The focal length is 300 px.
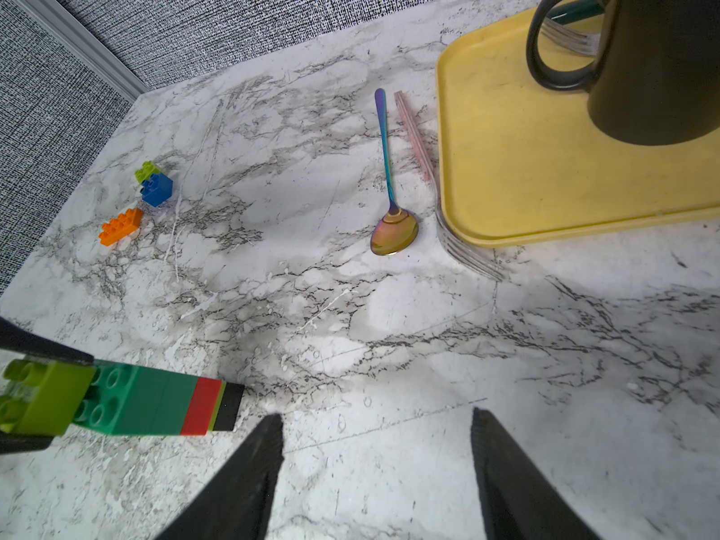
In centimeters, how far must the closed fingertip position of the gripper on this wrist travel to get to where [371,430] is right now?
11.2

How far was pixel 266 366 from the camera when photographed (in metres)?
0.254

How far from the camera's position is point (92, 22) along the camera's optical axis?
2.074ft

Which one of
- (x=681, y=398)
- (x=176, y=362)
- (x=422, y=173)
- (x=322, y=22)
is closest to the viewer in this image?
(x=681, y=398)

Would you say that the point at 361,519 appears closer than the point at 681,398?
No

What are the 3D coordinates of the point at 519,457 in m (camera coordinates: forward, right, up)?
(0.073, 0.039, -0.043)

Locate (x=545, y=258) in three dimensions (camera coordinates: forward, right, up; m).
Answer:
(0.192, 0.122, 0.008)

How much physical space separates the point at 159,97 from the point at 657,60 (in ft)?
2.657

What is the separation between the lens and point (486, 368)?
0.183 m

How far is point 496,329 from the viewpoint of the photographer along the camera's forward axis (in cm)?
18.9

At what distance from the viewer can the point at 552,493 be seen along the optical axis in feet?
0.208

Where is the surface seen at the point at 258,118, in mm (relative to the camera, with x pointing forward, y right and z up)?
(430, -142, 200)

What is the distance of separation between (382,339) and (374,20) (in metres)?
0.412

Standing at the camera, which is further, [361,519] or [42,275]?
[42,275]

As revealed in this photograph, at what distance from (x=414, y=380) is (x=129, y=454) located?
0.264m

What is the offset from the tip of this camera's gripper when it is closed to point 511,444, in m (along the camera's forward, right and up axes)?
(-0.019, 0.034, 0.006)

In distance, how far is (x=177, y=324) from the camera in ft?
1.060

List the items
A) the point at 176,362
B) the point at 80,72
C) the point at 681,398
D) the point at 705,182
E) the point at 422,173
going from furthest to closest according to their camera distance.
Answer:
the point at 80,72 > the point at 176,362 > the point at 422,173 > the point at 705,182 > the point at 681,398

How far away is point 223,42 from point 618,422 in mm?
721

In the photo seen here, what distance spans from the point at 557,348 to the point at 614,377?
0.028 m

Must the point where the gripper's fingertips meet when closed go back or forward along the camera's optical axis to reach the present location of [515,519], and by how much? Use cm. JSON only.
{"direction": "back", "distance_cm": 2.5}

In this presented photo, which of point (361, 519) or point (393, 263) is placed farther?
point (393, 263)

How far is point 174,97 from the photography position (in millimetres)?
609

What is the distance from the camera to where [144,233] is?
0.433 metres

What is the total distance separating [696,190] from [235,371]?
0.344m

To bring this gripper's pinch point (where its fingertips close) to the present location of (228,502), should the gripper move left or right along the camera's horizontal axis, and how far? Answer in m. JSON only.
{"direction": "left", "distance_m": 0.033}

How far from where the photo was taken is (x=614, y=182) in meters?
0.189
